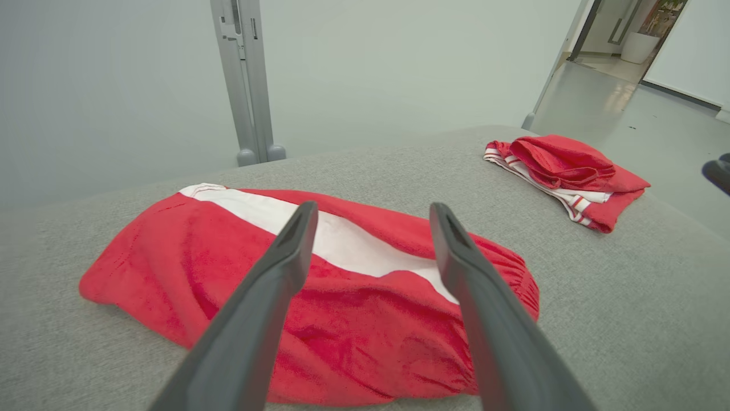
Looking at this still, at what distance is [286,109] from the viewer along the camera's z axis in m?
0.624

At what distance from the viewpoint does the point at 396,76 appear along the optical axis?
70.2cm

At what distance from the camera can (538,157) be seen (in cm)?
36.7

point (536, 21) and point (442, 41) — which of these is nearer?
point (442, 41)

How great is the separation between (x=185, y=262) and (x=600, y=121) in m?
2.716

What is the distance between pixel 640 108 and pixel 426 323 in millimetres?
3427

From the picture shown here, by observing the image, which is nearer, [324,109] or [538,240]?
[538,240]

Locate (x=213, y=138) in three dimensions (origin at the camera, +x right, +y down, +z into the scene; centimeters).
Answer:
(-32.3, -12.2, 58.7)

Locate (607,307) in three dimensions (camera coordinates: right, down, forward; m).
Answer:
(0.215, 0.100, 0.238)

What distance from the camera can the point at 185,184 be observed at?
1.085 feet

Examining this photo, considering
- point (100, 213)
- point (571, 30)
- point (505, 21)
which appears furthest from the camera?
point (571, 30)

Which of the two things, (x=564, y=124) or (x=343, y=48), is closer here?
(x=343, y=48)

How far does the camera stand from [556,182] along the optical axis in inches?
13.67

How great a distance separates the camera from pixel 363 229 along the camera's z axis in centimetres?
21.6

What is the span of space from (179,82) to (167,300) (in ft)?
1.564

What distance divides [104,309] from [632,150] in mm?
2377

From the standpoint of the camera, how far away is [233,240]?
0.729ft

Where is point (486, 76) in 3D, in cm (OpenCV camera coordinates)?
(37.0, -36.4, 84.1)

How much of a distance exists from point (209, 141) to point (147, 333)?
19.38 inches

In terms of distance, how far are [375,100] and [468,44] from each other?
0.302 m

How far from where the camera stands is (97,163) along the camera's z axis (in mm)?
507

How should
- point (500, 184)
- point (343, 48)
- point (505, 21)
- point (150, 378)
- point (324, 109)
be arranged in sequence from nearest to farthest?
1. point (150, 378)
2. point (500, 184)
3. point (343, 48)
4. point (324, 109)
5. point (505, 21)

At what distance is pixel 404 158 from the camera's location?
40.9cm
